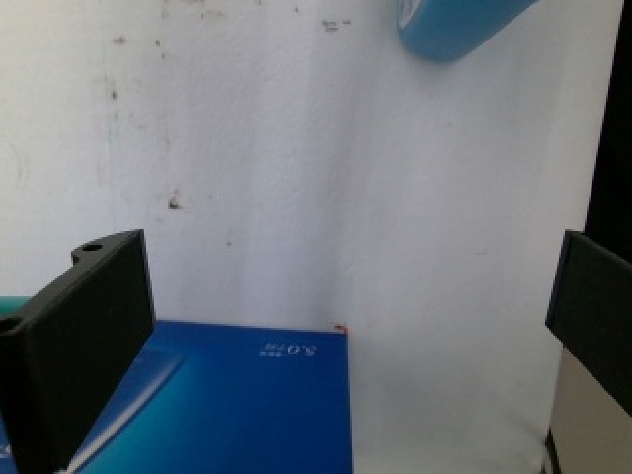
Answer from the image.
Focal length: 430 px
Is it the surface at (x=482, y=168) or the surface at (x=311, y=423) that's closer to the camera? -> The surface at (x=311, y=423) is the nearer one.
Okay, the surface at (x=427, y=24) versus the surface at (x=4, y=340): which one's closer to the camera? -> the surface at (x=4, y=340)
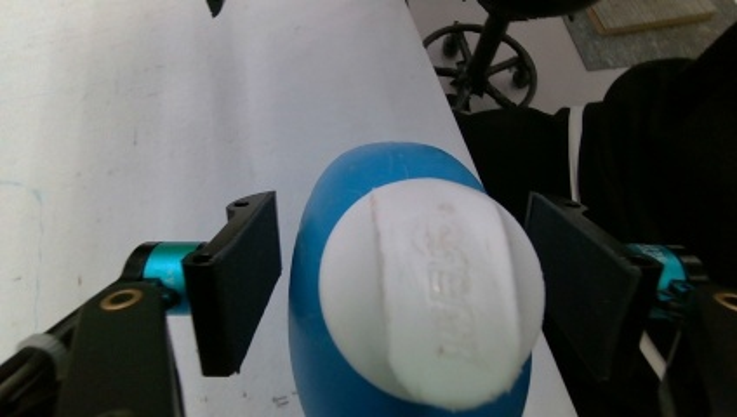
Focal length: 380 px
Is it the surface at (x=105, y=37) or the surface at (x=604, y=33) that's closer to the camera? -> The surface at (x=105, y=37) is the nearer one.
Okay, the surface at (x=451, y=119) versus the surface at (x=473, y=21): which one's closer to the camera? -> the surface at (x=451, y=119)
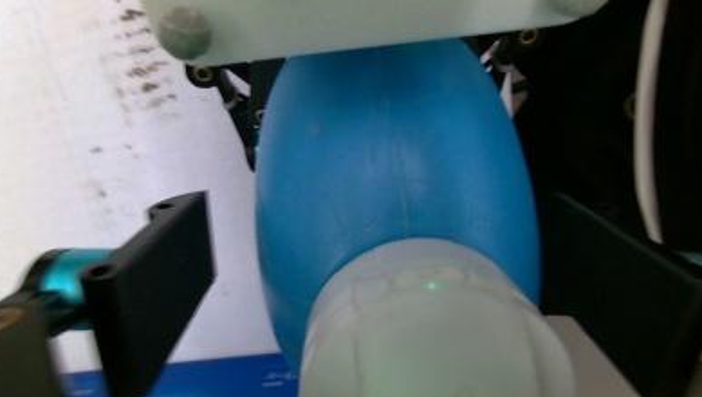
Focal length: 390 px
Is it the surface at (x=163, y=188) or the surface at (x=663, y=233) that's closer to the camera? -> The surface at (x=163, y=188) is the nearer one.
Okay, the surface at (x=619, y=329) versus the surface at (x=9, y=18): which one's closer to the camera? -> the surface at (x=619, y=329)
